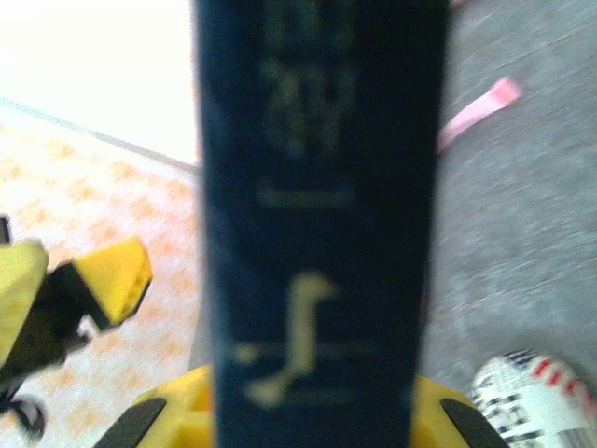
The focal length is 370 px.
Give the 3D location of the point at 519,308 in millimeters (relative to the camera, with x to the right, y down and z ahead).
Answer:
(151, 61, 252)

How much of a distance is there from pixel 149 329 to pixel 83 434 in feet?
0.70

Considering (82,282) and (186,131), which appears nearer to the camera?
(82,282)

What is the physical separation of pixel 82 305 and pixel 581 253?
344mm

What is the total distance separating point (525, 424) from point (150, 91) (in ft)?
2.17

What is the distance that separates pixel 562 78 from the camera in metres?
0.27

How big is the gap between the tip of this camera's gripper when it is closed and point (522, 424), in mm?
178

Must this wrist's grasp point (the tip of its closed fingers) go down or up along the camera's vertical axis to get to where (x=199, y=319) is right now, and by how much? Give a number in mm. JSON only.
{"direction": "down", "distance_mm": 180}

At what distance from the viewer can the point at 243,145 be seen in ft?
0.14

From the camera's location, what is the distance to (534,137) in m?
0.28

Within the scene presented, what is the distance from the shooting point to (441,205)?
0.33 meters

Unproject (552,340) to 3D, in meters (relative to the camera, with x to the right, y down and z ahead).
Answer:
(0.159, 0.076, 0.230)

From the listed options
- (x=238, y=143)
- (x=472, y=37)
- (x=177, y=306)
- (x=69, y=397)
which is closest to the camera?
(x=238, y=143)

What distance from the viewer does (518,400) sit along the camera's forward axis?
0.20 metres

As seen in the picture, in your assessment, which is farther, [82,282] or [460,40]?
[460,40]

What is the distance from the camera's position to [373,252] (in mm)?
44

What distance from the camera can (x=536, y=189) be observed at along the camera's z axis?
26.4cm

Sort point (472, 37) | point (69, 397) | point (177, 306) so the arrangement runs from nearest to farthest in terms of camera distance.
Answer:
point (472, 37), point (69, 397), point (177, 306)

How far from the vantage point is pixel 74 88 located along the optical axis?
2.097 ft

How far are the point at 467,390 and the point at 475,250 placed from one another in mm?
105

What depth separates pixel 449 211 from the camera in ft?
1.05

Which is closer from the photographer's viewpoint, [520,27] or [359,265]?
[359,265]

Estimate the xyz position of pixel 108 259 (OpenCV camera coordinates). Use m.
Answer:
(-0.140, 0.028, 0.261)

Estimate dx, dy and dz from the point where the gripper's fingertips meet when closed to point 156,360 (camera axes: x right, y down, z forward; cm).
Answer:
(-31.1, 26.2, 67.6)

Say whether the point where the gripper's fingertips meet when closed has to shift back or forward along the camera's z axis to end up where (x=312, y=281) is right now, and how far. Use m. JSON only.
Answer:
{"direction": "back", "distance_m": 0.049}

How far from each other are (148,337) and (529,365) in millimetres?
744
